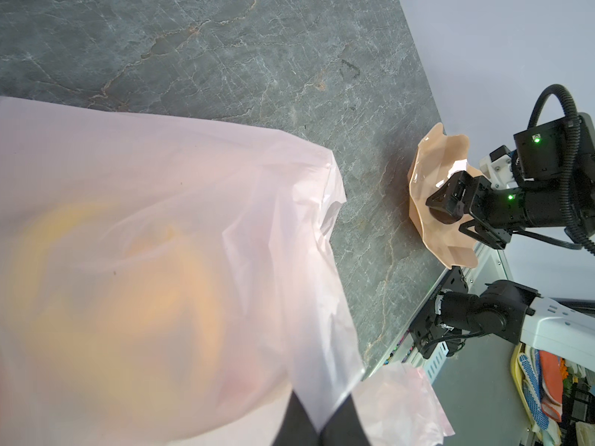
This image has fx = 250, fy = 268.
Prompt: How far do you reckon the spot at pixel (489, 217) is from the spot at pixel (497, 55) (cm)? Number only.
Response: 34

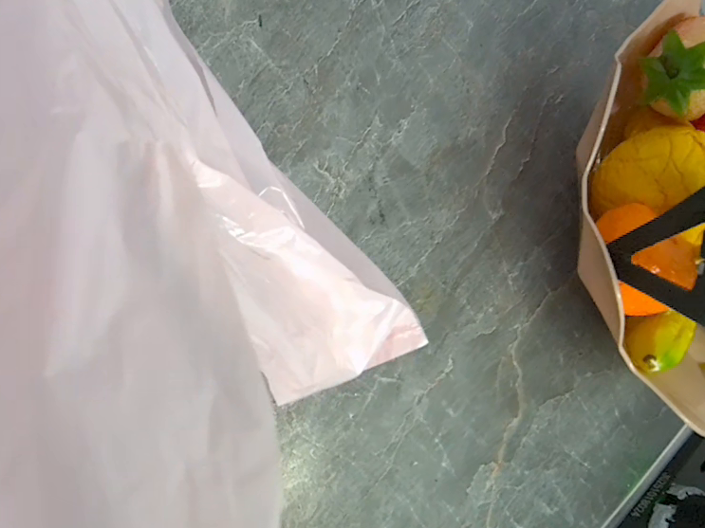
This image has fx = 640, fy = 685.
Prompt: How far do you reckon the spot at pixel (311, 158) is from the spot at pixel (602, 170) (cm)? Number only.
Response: 19

